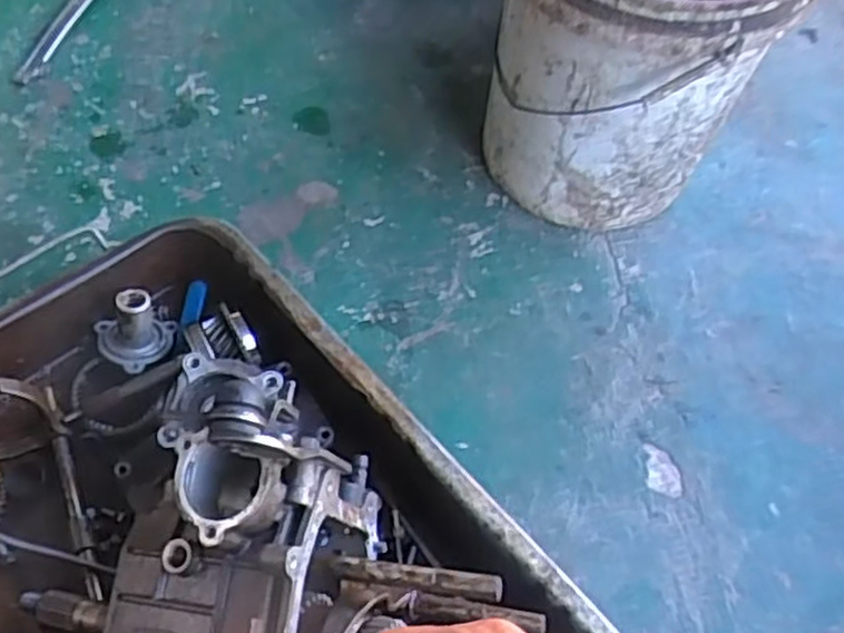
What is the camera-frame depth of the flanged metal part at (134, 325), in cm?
82.8
